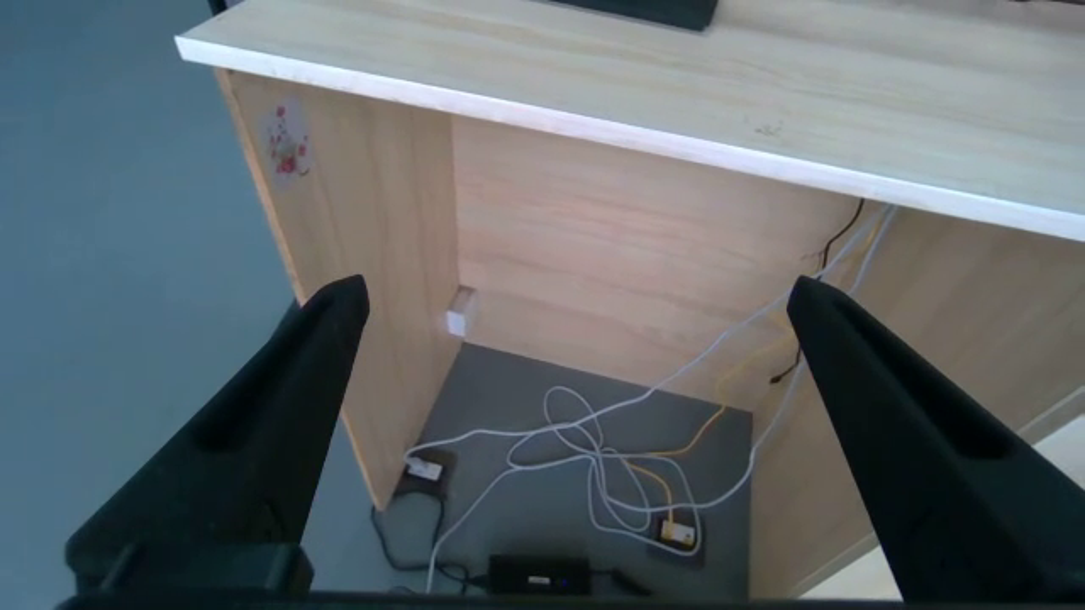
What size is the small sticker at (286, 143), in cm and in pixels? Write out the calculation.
Physical size: about 7.2 cm
Edges: (275, 107), (297, 176)
Size in the image = sqrt((297 - 275)^2 + (176 - 107)^2) = 72 px
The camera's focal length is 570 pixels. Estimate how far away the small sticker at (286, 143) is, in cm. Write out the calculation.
Distance = focal length * physical size / size in the image = 570 * 7.2 / 72 = 57.0 cm
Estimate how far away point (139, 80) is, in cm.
201.3
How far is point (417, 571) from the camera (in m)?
1.079
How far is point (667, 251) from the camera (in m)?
1.052
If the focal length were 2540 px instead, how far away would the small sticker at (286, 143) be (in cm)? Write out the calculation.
Distance = focal length * physical size / size in the image = 2540 * 7.2 / 72 = 254.0 cm
